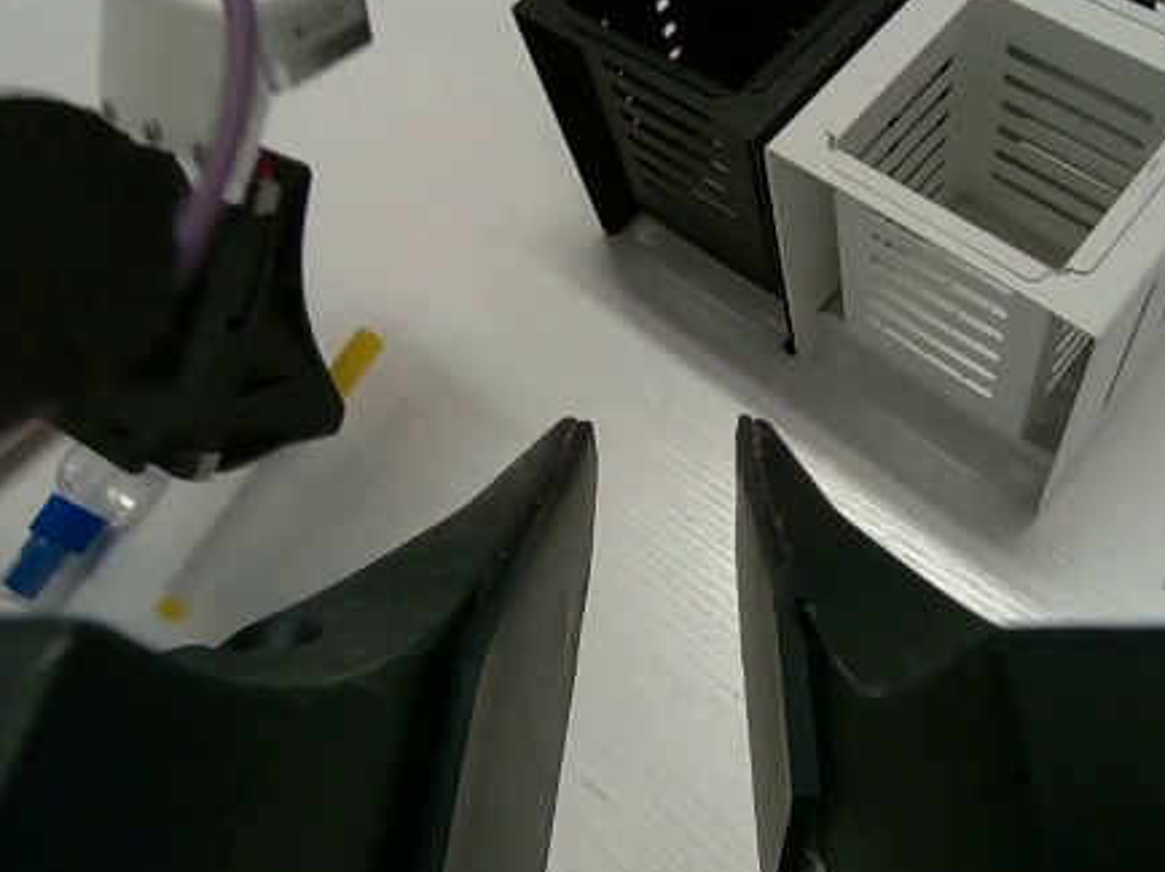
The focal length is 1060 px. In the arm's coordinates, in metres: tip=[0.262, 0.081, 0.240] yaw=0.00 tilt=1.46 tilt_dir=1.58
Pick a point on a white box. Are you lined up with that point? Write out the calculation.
White box: at (1021, 178)
Going straight down, the gripper lands at: (796, 755)
Offset right in the image ≈ 0.093 m
Offset up in the image ≈ 0.183 m
Image right, in the arm's axes = (cos(yaw), sin(yaw)) = (cos(0.00), sin(0.00)) = (1.000, 0.000)
Image up, in the arm's axes = (-sin(yaw), cos(yaw)) = (0.000, 1.000)
Move = offset right * image right + offset up * image up = 0.093 * (1.000, 0.000) + 0.183 * (0.000, 1.000) = (0.093, 0.183) m
New position = tip + move = (0.262, 0.081) + (0.093, 0.183) = (0.355, 0.264) m
Length of the move = sqrt(0.093^2 + 0.183^2) = 0.205 m
Lined up (within 0.02 m)? 0.205 >= 0.02, so no
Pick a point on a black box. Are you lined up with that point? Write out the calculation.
Black box: at (688, 30)
Going straight down, the gripper lands at: (796, 755)
Offset right in the image ≈ -0.024 m
Offset up in the image ≈ 0.248 m
Image right, in the arm's axes = (cos(yaw), sin(yaw)) = (cos(0.00), sin(0.00)) = (1.000, 0.000)
Image up, in the arm's axes = (-sin(yaw), cos(yaw)) = (0.000, 1.000)
Move = offset right * image right + offset up * image up = -0.024 * (1.000, 0.000) + 0.248 * (0.000, 1.000) = (-0.024, 0.248) m
New position = tip + move = (0.262, 0.081) + (-0.024, 0.248) = (0.238, 0.329) m
Length of the move = sqrt((-0.024)^2 + 0.248^2) = 0.249 m
Lined up (within 0.02 m)? 0.249 >= 0.02, so no
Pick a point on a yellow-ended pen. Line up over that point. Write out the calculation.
Yellow-ended pen: at (361, 352)
Going straight down, the gripper lands at: (796, 755)
Offset right in the image ≈ -0.172 m
Offset up in the image ≈ 0.158 m
Image right, in the arm's axes = (cos(yaw), sin(yaw)) = (cos(0.00), sin(0.00)) = (1.000, 0.000)
Image up, in the arm's axes = (-sin(yaw), cos(yaw)) = (0.000, 1.000)
Move = offset right * image right + offset up * image up = -0.172 * (1.000, 0.000) + 0.158 * (0.000, 1.000) = (-0.172, 0.158) m
New position = tip + move = (0.262, 0.081) + (-0.172, 0.158) = (0.090, 0.239) m
Length of the move = sqrt((-0.172)^2 + 0.158^2) = 0.234 m
Lined up before moving (within 0.02 m)? 0.234 >= 0.02, so no
